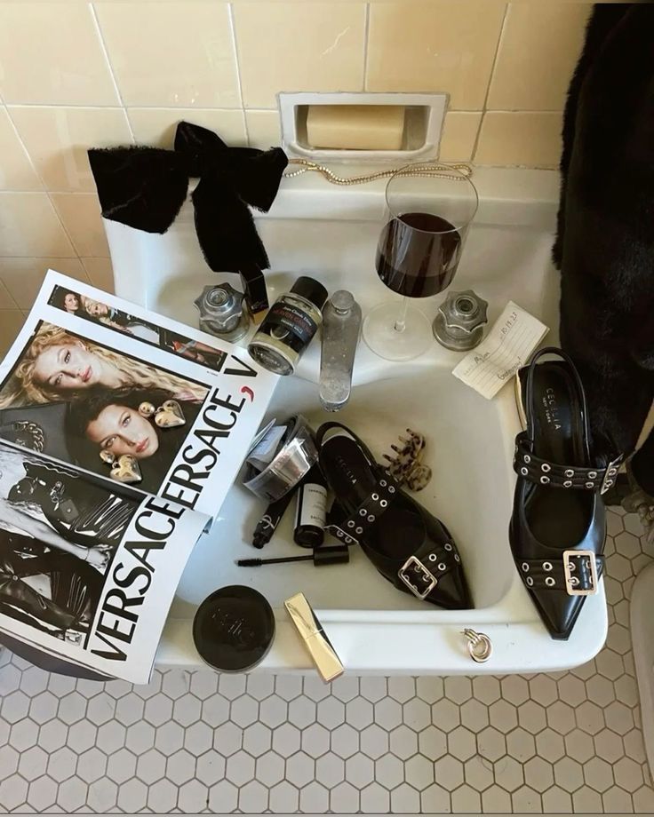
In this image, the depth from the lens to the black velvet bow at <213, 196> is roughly 85.3 cm.
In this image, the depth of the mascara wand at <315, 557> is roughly 94.7 cm.
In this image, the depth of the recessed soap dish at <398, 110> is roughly 82.9 cm.
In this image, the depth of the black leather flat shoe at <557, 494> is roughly 85.0 cm.
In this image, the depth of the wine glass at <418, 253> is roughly 81.9 cm.
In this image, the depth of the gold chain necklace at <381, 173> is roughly 86.5 cm.
